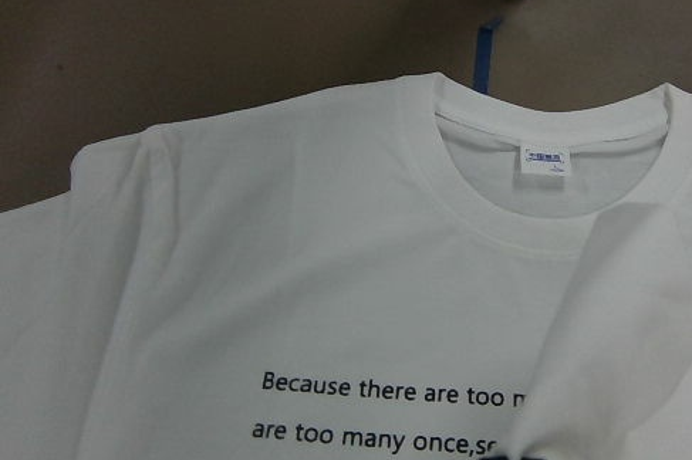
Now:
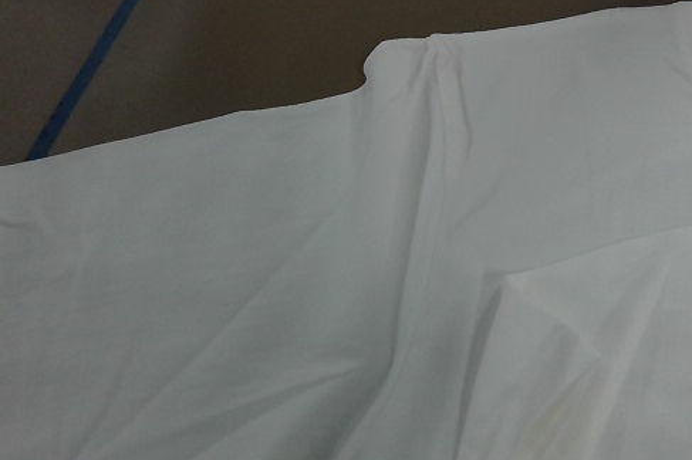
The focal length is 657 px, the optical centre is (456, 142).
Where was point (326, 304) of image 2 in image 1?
[11, 423]
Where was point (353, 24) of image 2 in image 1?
[79, 116]
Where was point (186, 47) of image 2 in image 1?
out of view
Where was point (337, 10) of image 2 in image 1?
[65, 101]
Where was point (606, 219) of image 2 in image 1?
[292, 315]
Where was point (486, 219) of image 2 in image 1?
[178, 324]
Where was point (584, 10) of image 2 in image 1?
[312, 88]
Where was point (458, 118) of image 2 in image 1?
[167, 216]
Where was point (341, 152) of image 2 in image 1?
[47, 261]
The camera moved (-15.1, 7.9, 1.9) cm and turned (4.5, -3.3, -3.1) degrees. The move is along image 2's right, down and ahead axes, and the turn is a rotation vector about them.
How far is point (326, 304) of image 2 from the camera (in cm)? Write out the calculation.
Match in image 1: (11, 423)
Lens distortion: small
Corrected for the turn = (11, 423) rotated by (-4.5, 3.3, 3.1) degrees = (34, 450)
Shift in x = 34 − 326 = -292 px
Pixels from centre = 34 − 456 = -422 px
Depth = (focal length × move right − pixels from centre × move ahead) / shift = (657 × (-15.1) − (-422) × 1.9) / (-292) = (-9920.7 − (-801.8)) / (-292) = -9118.9 / (-292) = 31.2 cm
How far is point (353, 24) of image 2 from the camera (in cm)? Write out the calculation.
Match in image 1: (79, 116)
Lens distortion: small
Corrected for the turn = (79, 116) rotated by (-4.5, 3.3, 3.1) degrees = (129, 149)
Shift in x = 129 − 353 = -224 px
Pixels from centre = 129 − 456 = -327 px
Depth = (focal length × move right − pixels from centre × move ahead) / shift = (657 × (-15.1) − (-327) × 1.9) / (-224) = (-9920.7 − (-621.3)) / (-224) = -9299.4 / (-224) = 41.5 cm
